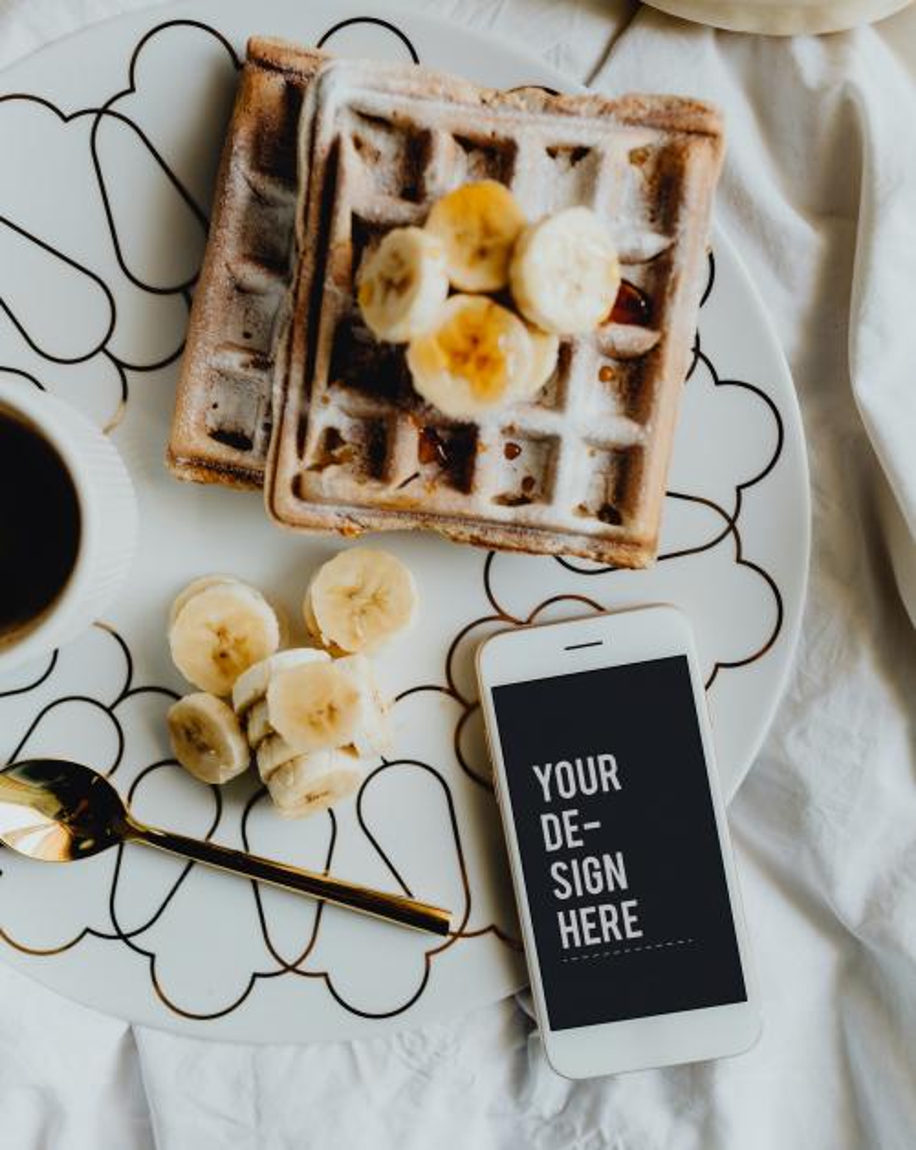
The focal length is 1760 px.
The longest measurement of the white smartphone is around 14.1 centimeters.
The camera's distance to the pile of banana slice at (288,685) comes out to 52.3 centimeters.
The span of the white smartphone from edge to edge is 6.8 centimeters.
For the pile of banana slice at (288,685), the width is 7.7 centimeters.
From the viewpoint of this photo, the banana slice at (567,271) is 47.4 centimeters away.
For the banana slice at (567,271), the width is 3.4 centimeters.
